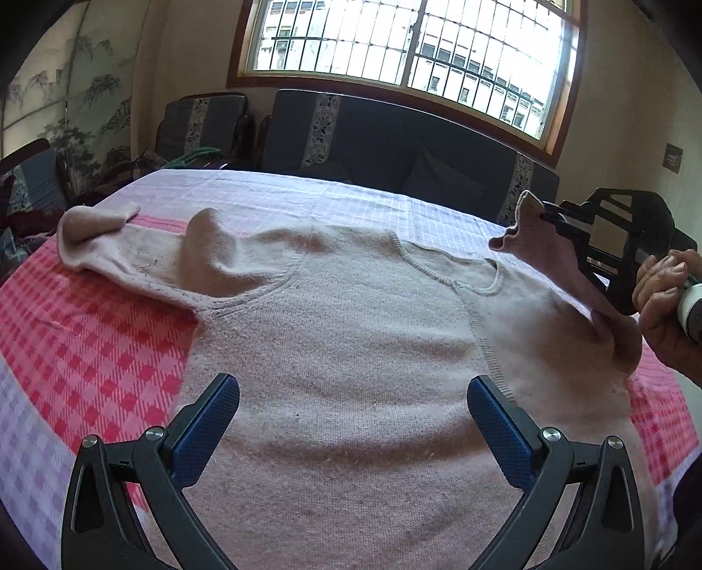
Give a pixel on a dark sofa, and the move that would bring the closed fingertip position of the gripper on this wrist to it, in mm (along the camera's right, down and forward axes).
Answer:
[395,136], offset (202, -776, 944)

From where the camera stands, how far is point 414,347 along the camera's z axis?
0.663 ft

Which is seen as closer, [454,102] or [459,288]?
[459,288]

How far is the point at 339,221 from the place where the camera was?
366 mm

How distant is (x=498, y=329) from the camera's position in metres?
0.240

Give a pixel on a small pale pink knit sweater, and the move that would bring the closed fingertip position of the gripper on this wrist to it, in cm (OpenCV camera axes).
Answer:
(342,333), offset (-0.6, -0.7, 7.0)

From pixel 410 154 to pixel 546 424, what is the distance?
1.219 metres

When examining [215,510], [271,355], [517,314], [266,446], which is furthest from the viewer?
[517,314]

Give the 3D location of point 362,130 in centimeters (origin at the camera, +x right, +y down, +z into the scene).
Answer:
(4.8, -77.5, 108.1)

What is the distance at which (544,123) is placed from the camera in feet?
3.624

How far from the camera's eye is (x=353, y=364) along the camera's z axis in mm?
180

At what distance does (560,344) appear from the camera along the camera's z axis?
0.241 meters

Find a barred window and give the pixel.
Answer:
(413, 48)

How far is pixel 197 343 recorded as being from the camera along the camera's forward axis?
16.3cm

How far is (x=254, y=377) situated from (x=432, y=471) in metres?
0.124

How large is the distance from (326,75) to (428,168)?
2.806ft

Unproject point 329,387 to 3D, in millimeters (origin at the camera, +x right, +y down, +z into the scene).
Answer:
(-14, 57, 164)

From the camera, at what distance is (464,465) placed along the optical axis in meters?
0.132

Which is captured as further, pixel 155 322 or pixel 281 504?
pixel 155 322

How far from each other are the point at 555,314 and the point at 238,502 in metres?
0.392
